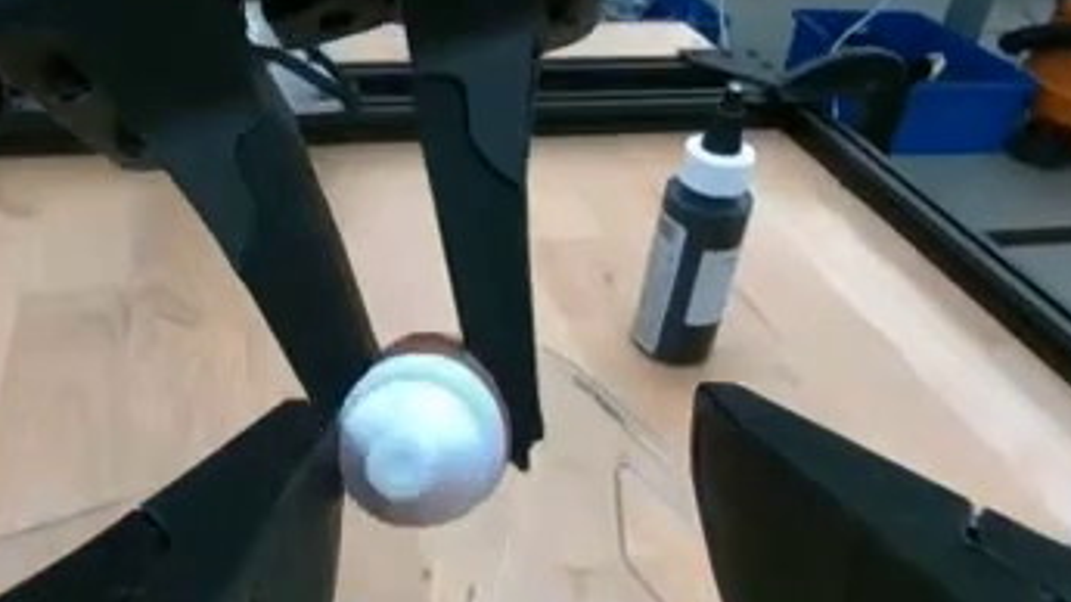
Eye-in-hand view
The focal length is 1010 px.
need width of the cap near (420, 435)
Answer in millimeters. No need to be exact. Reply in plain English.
Just about 20 millimetres.

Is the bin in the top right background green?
No, it's blue.

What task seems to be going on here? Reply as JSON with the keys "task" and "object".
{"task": "holding an object with a robot gripper above a table", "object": "a round-looking item with a white end"}

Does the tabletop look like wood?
Yes, light-coloured wood.

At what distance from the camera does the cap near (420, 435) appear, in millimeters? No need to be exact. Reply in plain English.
I'd say 104 millimetres.

